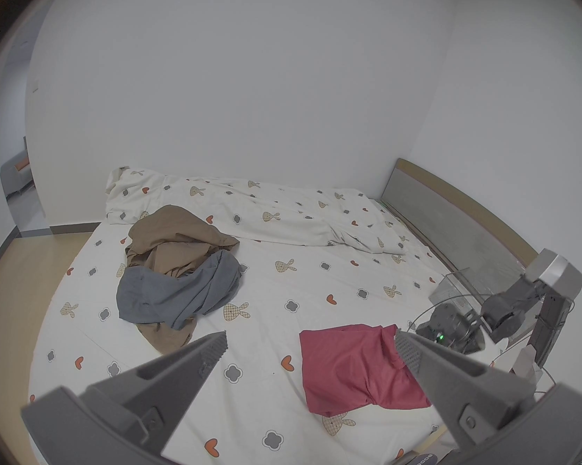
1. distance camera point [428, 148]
approximately 116.3 cm
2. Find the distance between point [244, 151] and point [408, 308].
approximately 119.2 cm
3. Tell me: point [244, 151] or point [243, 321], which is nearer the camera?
point [243, 321]
